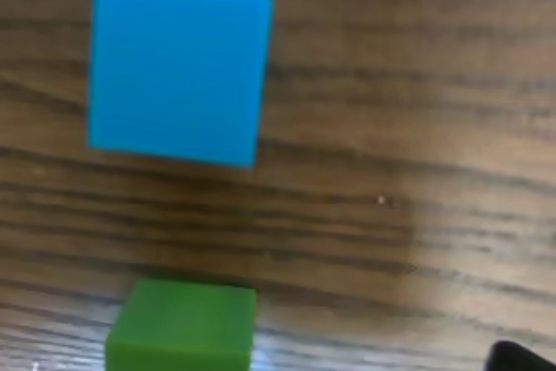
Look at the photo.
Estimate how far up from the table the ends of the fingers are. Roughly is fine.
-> 1 inch
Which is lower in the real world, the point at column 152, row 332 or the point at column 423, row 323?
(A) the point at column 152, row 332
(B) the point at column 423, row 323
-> (B) the point at column 423, row 323
